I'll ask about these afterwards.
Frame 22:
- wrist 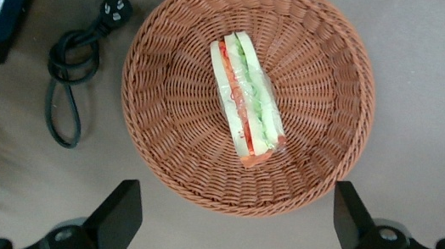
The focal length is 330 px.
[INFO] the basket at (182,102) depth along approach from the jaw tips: 263 millimetres.
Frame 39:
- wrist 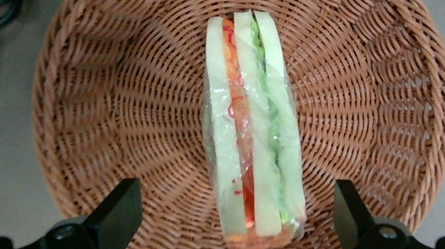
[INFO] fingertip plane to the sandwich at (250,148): 15 millimetres.
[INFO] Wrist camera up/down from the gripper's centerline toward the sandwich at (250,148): Up.
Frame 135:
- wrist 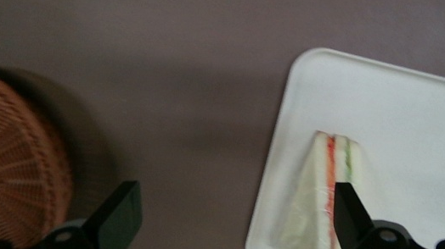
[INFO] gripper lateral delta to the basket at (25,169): 268 millimetres to the left.
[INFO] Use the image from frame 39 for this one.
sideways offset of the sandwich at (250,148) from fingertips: 4 millimetres to the right.
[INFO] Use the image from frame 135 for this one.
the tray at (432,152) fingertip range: 267 millimetres.
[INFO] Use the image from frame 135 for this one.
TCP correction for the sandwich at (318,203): 69 millimetres to the right, then 102 millimetres down.
